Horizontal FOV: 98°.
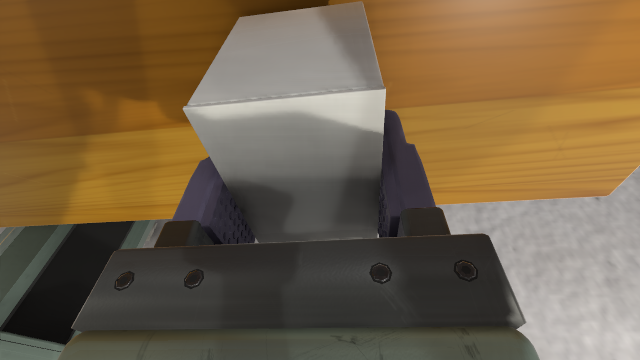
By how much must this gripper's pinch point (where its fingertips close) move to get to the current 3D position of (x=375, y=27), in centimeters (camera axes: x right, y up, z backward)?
(3.3, 6.7, -1.9)

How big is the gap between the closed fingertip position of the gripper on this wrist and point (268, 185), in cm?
4.1

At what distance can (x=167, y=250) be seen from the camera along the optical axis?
7.2cm

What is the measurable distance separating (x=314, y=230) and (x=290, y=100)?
2.44 inches

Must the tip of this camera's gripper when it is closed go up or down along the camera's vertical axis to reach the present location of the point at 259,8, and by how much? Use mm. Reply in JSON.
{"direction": "up", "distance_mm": 74}

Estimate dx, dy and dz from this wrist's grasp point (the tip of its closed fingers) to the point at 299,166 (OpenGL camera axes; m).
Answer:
(-0.003, -0.010, 0.042)

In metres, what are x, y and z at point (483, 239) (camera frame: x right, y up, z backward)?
(0.037, -0.014, -0.064)

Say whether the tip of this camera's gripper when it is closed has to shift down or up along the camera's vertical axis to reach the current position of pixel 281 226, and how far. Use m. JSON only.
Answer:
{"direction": "down", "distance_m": 0.033}

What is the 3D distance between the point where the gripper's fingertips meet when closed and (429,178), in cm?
14.3

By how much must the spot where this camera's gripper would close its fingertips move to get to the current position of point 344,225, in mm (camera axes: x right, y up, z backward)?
(13, -32, 17)

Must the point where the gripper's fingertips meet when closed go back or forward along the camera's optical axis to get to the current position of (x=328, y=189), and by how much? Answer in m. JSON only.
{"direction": "back", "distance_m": 0.034}

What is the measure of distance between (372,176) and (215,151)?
0.164 ft

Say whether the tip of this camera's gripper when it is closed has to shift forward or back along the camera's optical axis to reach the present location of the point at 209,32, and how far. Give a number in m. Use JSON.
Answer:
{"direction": "forward", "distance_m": 0.022}

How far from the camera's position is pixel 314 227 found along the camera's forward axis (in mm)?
115

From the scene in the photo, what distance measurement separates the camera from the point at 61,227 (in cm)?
71.2

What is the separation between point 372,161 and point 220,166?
4.8cm

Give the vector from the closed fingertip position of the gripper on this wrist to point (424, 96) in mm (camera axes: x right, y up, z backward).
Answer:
(70, 39, -48)

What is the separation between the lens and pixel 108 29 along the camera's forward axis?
153 mm

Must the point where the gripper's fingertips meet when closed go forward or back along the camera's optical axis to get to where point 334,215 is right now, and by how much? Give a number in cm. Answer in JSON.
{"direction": "back", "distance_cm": 2.2}

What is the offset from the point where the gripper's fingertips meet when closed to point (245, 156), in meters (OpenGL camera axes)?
(-0.020, -0.007, 0.044)
